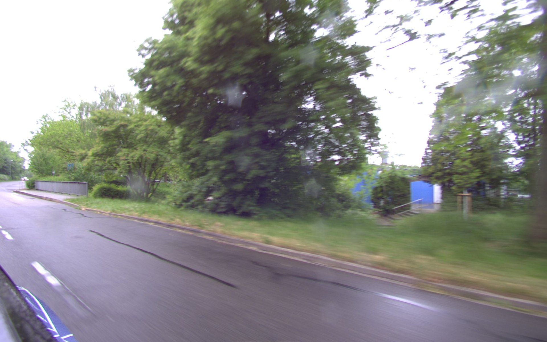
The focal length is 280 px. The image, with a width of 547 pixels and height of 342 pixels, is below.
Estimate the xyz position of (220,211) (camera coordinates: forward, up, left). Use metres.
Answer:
(10.31, -1.44, 1.75)

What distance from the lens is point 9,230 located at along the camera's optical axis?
26.1 ft

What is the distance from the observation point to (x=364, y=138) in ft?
36.9

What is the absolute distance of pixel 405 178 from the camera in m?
23.2

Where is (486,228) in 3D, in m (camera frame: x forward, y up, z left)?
(6.31, -1.27, -4.82)

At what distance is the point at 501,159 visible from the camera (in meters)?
20.4

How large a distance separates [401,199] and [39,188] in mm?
34242

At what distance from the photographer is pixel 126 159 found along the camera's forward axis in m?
15.2

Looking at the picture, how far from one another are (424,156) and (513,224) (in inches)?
732

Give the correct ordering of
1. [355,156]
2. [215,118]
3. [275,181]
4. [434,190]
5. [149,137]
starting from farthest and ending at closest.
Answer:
[434,190] → [149,137] → [355,156] → [215,118] → [275,181]

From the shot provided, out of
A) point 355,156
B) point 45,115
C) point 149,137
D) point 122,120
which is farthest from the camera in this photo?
point 45,115

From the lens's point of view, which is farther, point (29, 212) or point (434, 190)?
point (434, 190)

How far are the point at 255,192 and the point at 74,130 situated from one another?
132 ft

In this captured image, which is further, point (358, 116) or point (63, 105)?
point (63, 105)

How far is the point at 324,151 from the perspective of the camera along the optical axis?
44.0 feet

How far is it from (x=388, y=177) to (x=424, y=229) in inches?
234

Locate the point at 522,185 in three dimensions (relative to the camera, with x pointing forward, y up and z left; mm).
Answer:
(19411, -1019, -17297)

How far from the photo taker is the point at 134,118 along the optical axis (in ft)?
54.5

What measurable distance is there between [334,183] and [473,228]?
5820 millimetres

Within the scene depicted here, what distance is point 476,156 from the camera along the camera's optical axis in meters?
19.4

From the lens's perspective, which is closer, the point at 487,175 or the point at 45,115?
the point at 487,175

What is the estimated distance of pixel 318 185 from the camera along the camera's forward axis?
36.3 feet

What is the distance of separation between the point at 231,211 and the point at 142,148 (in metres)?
8.27
